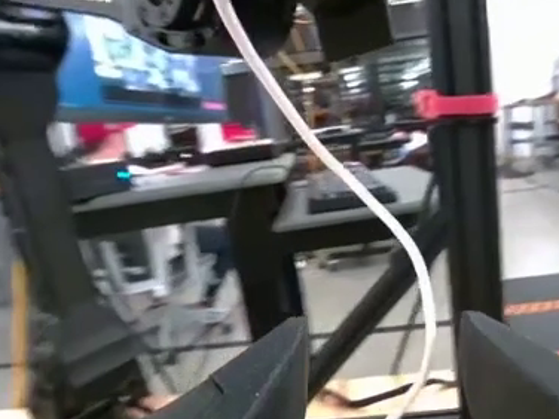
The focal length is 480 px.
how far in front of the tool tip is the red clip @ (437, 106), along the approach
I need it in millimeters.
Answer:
259 millimeters.
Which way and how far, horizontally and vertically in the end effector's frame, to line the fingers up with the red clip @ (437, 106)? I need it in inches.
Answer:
2.1 inches to the right, then 1.4 inches up.
